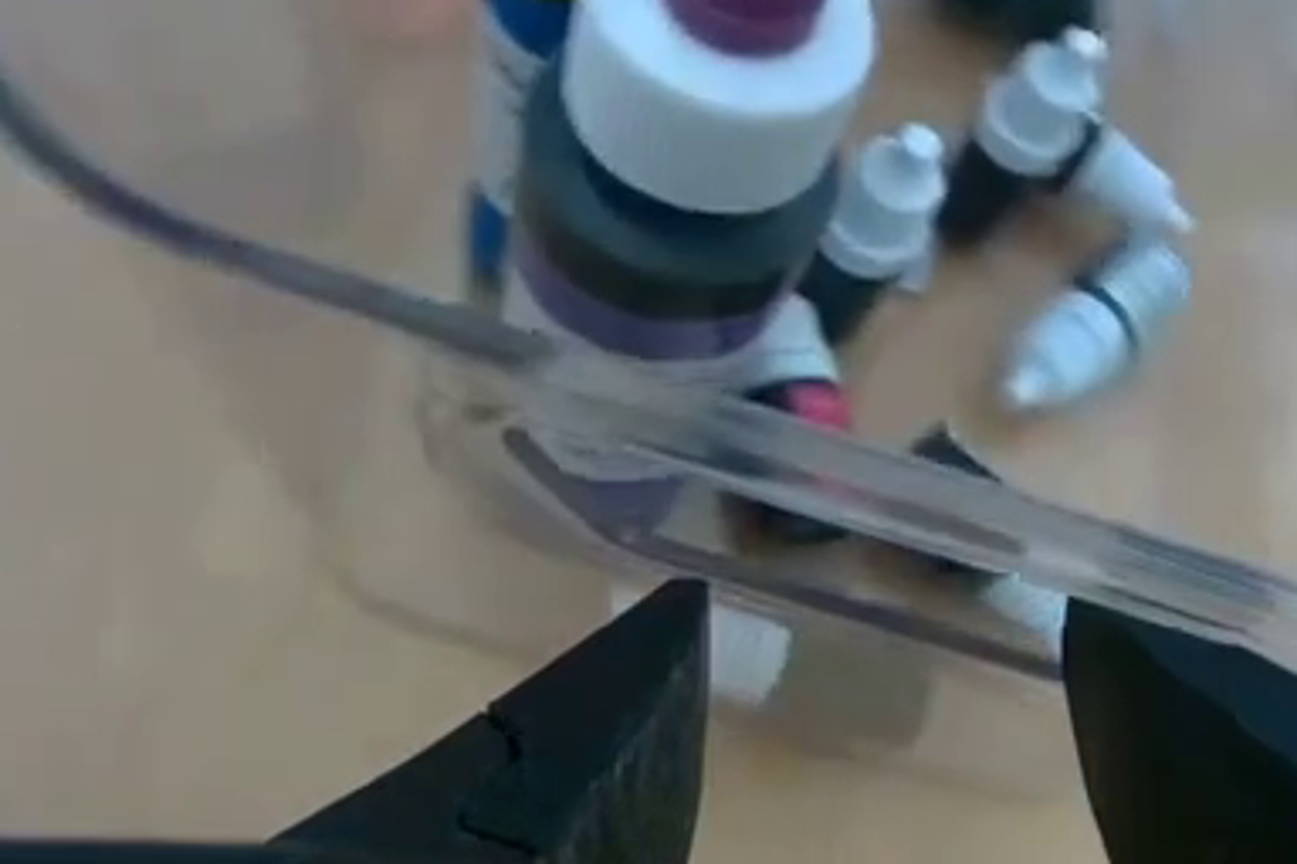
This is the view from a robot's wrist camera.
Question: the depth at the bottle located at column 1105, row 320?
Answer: Around 0.222 m

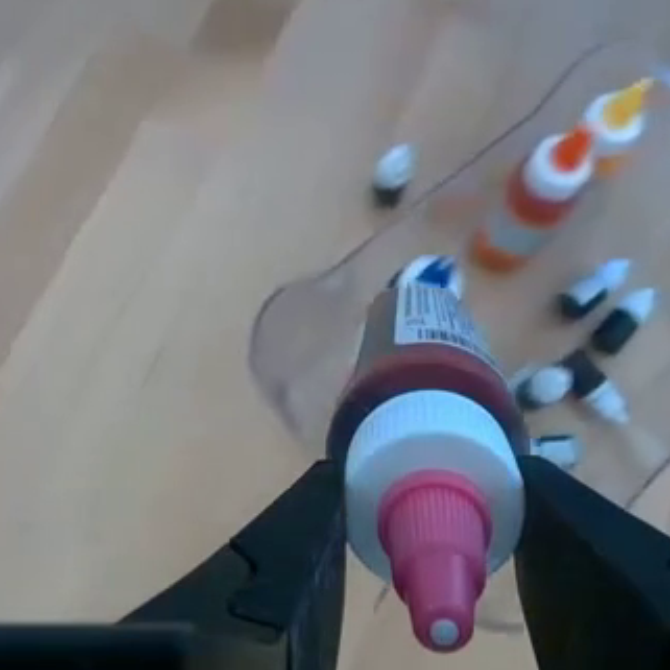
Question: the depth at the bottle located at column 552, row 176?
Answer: Around 0.330 m

